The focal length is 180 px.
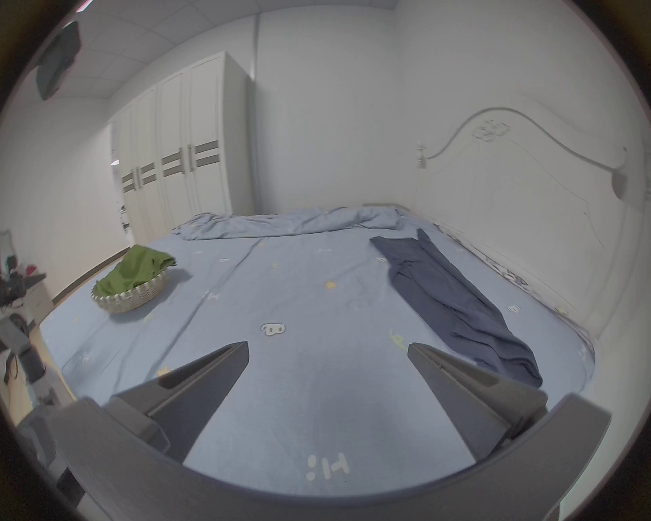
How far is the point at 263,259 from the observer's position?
0.626m

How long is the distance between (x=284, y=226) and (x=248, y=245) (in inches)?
9.14

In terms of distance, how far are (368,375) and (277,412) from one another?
0.475ft

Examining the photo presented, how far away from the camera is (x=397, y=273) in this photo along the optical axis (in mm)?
504

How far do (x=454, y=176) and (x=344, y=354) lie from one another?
1.051 m

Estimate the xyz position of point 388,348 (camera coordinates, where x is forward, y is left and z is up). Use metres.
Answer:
(0.280, -0.113, -0.156)

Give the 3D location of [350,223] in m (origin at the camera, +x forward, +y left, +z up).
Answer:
(0.975, -0.143, 0.207)

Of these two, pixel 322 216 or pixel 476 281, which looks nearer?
pixel 476 281

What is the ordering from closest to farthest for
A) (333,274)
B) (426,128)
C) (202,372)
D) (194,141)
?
(202,372)
(333,274)
(426,128)
(194,141)

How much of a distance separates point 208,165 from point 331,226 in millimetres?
1233

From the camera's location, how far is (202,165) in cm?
120.4

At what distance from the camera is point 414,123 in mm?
1139

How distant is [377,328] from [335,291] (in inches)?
6.10

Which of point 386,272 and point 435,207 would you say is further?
point 435,207

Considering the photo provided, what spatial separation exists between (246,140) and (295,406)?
82.10 inches

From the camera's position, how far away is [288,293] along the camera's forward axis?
440mm

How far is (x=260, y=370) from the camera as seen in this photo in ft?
0.806

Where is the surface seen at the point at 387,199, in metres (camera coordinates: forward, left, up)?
(1.799, -0.688, 0.667)

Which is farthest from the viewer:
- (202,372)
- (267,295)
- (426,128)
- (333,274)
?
(426,128)

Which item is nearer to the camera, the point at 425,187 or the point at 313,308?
the point at 313,308

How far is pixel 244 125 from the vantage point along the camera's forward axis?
140.6cm

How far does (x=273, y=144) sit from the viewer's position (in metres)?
1.573

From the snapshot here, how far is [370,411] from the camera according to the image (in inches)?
7.29
